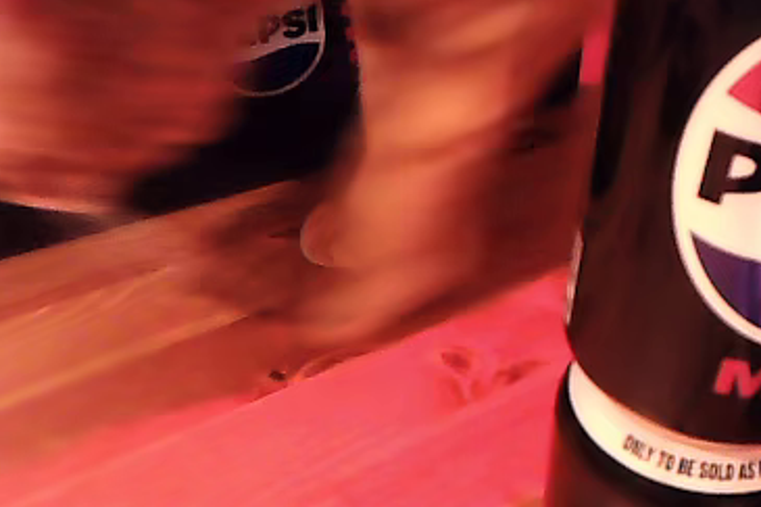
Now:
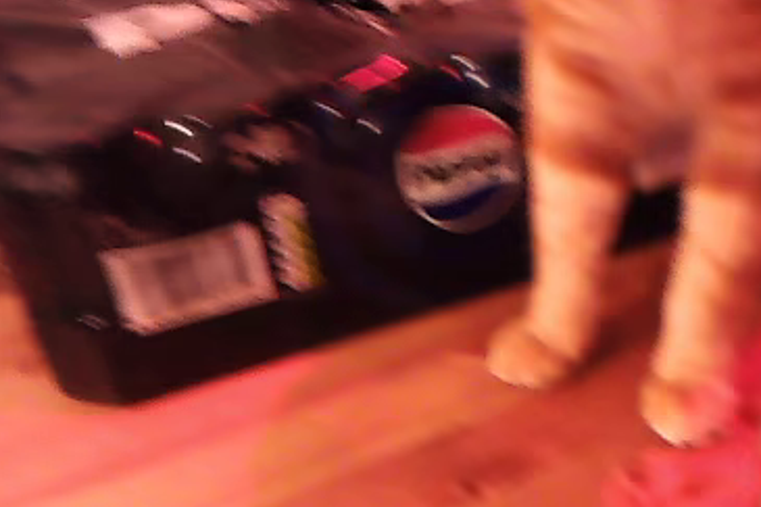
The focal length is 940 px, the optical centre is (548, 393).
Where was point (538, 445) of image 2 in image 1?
[350, 330]
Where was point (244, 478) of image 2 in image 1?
[15, 369]
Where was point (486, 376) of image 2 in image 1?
[295, 257]
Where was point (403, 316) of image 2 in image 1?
[199, 194]
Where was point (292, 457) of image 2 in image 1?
[72, 346]
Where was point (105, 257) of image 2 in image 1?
out of view
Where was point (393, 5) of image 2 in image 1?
out of view
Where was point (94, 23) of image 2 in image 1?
out of view
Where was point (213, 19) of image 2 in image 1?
out of view
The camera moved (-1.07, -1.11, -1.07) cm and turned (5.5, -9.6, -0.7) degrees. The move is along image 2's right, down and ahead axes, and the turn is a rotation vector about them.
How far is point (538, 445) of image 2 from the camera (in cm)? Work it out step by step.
Same point in image 1: (350, 330)
Lens distortion: small
With the camera's turn undone = (350, 330) rotated by (-5.5, 9.6, 0.7) degrees = (511, 420)
Shift in x = 511 - 538 = -27 px
Pixels from centre = 511 - 548 = -37 px
Depth = (focal length × move right - pixels from centre × move ahead) / shift = (940 × (-1.07) - (-37) × (-1.07)) / (-27) = (-1005.8 - 39.59) / (-27) = -1045.39 / (-27) = 38.7 cm
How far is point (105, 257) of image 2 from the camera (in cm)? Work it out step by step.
Same point in image 1: out of view, so can't triangulate
Estimated depth ≈ 38.1 cm
